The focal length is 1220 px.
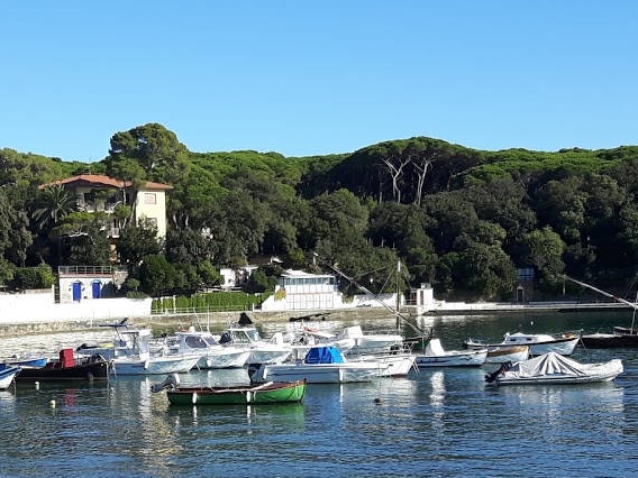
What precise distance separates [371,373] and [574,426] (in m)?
14.9

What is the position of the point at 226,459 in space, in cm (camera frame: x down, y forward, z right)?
(528, 2873, -221)

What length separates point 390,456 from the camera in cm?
2879

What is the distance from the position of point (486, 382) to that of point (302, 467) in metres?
20.8

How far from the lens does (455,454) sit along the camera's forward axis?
95.1 feet

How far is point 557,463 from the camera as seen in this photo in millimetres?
27510

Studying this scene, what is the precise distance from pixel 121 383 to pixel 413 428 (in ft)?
61.1

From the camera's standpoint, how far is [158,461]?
28.1 meters

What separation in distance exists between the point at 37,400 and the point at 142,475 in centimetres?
1918

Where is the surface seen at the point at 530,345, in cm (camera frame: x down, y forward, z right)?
(518, 5969, 1011)

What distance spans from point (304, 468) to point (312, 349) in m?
23.2

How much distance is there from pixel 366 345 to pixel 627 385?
566 inches

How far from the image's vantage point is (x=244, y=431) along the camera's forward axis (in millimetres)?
34440

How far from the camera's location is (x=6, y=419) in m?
37.8

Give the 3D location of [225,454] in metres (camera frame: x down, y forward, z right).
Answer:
(5.31, 29.49, -2.30)

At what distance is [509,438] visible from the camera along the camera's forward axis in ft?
106

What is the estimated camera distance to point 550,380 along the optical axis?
46097 mm

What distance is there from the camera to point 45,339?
3052 inches
